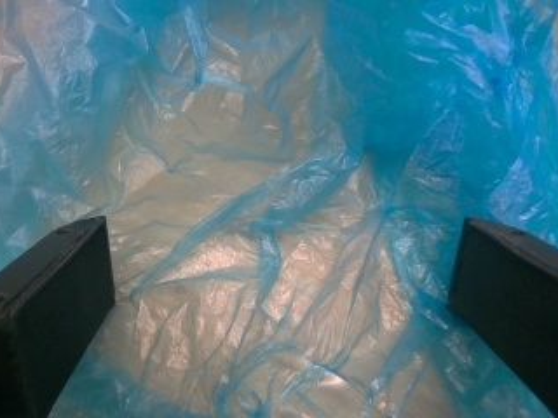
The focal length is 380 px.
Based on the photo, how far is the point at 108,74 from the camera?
0.14 meters

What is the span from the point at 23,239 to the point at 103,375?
48 millimetres

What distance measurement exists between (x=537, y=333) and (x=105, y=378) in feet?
0.28

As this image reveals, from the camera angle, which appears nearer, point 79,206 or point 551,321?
point 551,321

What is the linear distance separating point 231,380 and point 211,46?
0.381ft

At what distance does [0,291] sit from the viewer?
5.7 centimetres

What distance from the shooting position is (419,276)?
0.10m

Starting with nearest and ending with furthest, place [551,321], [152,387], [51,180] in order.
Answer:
[551,321] < [152,387] < [51,180]

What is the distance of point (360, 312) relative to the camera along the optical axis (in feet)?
0.34

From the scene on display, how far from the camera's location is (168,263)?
109 millimetres

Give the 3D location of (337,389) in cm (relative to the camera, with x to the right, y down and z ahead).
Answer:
(1.4, 4.5, 9.7)

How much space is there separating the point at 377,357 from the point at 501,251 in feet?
0.14

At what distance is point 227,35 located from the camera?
0.14m

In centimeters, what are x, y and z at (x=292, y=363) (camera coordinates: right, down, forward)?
(0.3, 4.0, 9.9)

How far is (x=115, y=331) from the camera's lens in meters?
0.09

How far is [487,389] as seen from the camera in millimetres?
82

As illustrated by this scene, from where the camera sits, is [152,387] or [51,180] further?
[51,180]

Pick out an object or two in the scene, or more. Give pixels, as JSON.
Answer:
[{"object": "crumpled blue plastic bag", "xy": [244, 175]}]
